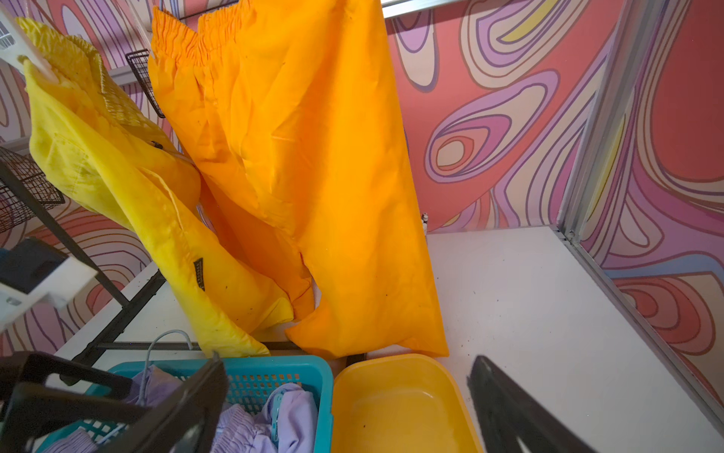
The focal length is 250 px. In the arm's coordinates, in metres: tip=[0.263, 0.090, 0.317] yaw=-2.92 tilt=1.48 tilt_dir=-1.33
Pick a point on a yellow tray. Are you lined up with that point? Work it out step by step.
Yellow tray: pixel (398, 406)
Spot straight below the gripper: below the image
Offset right in the image: about 0.017 m
Offset up in the image: about 0.123 m
Image right, in the arm's axes = (cos(yaw), sin(yaw)) = (cos(-2.92), sin(-2.92)) = (-0.976, -0.220)
Image up, in the arm's axes = (-sin(yaw), cos(yaw)) = (0.220, -0.976)
Move = offset right * image right + offset up * image up = 0.017 * (-0.976, -0.220) + 0.123 * (0.220, -0.976) = (0.010, -0.124) m
Goal = tip + move = (0.263, 0.090) + (0.010, -0.124) = (0.273, -0.034) m
Length of the move = sqrt(0.010^2 + (-0.124)^2) = 0.124 m
Lined up (within 0.02 m)? 0.124 >= 0.02, so no
